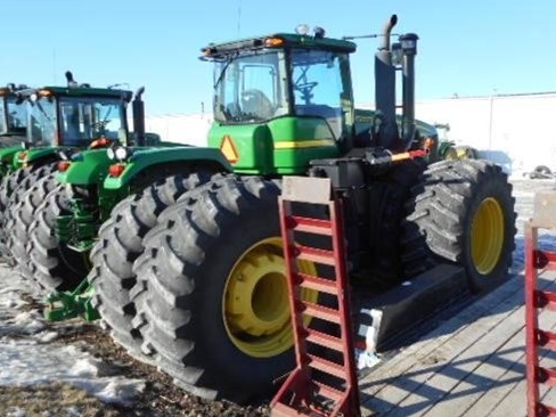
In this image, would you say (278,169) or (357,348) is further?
(278,169)

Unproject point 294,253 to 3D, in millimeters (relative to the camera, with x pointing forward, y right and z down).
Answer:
(3276, 95, 257)

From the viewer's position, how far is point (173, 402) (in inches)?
146

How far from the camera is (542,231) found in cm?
886

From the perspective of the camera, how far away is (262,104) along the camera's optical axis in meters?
5.55

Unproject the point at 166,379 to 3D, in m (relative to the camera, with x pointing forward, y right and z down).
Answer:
(4.03, -0.77, 1.19)

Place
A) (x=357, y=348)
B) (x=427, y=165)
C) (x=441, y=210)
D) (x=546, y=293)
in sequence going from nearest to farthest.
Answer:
(x=546, y=293)
(x=357, y=348)
(x=441, y=210)
(x=427, y=165)

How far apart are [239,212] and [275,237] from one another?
1.10 ft

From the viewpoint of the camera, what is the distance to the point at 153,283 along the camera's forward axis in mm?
3352

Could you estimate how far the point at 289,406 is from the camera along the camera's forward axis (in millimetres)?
3398

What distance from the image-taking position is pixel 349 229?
17.5ft

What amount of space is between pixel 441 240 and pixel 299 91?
6.29 ft

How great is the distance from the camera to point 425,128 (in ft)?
51.1

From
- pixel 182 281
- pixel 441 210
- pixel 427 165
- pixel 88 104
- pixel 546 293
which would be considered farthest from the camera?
pixel 88 104

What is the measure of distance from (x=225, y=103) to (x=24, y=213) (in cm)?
250

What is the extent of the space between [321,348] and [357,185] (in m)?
1.88

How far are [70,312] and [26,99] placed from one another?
248 inches

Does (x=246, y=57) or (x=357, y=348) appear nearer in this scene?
(x=357, y=348)

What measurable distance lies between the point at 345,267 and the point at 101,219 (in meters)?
2.91

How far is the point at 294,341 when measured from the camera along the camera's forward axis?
3697mm

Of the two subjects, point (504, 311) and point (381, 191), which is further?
point (381, 191)

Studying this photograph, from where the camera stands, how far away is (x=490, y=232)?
5.87m

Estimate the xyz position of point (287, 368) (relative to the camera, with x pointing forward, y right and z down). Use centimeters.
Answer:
(380, 6, 106)
